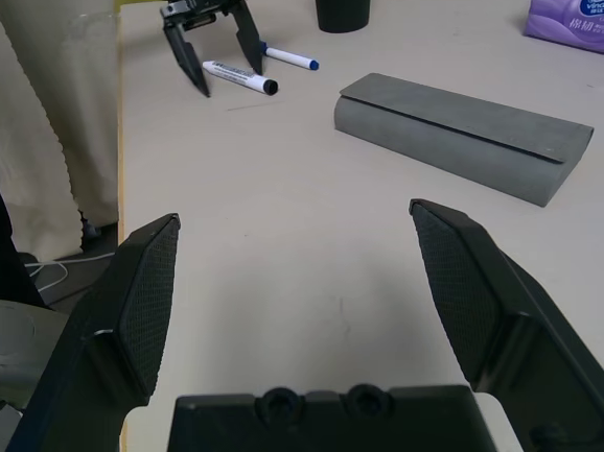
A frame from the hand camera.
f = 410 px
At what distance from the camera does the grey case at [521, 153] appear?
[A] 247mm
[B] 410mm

A

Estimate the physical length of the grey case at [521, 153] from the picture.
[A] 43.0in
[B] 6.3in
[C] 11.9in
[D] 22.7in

B

